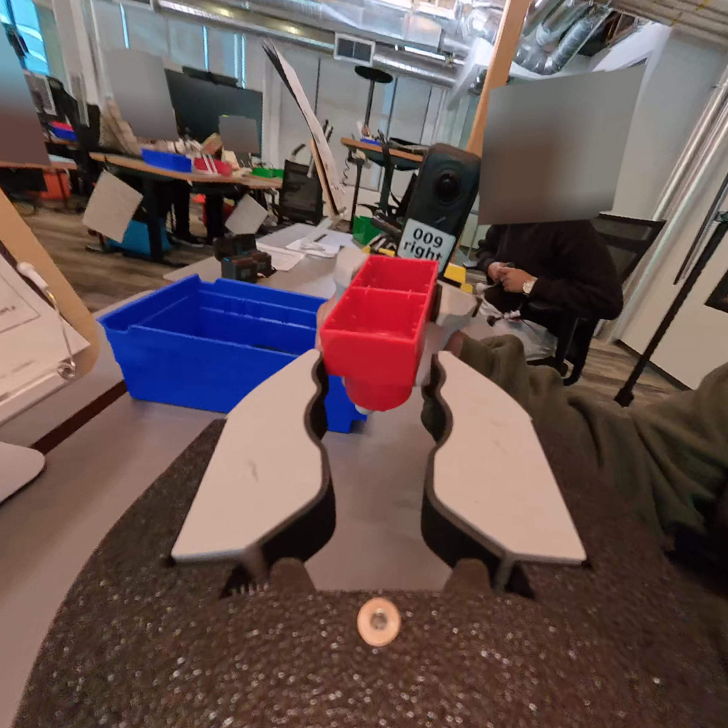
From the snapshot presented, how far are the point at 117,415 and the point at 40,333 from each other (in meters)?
0.143

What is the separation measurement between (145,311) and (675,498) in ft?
1.988

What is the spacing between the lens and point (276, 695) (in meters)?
0.041

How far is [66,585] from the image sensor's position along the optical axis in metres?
0.242

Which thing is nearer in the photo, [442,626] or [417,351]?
[442,626]

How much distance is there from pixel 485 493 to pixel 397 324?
79 millimetres

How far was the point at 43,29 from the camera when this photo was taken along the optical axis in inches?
210.35

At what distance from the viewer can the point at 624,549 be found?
0.057 metres

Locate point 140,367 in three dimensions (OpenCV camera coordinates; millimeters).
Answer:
(-246, 7, 401)

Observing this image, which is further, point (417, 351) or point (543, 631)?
point (417, 351)

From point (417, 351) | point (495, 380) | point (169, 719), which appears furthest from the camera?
point (495, 380)

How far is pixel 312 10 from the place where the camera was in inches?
192.24

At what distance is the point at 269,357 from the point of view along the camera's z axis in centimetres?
37.7

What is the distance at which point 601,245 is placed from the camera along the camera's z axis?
109.3 cm

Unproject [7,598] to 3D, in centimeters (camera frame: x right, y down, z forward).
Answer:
(-23.1, 15.4, 23.1)

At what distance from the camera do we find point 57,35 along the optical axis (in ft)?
17.635

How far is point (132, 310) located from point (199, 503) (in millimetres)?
430

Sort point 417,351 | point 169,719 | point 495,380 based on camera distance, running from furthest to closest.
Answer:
point 495,380
point 417,351
point 169,719

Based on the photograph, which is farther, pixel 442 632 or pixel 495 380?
pixel 495 380

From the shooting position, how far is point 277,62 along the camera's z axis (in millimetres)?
996

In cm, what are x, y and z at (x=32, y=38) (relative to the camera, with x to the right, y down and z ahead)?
(-450.3, -441.8, 531.1)

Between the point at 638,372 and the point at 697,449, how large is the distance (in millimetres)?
854

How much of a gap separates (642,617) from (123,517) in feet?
0.300
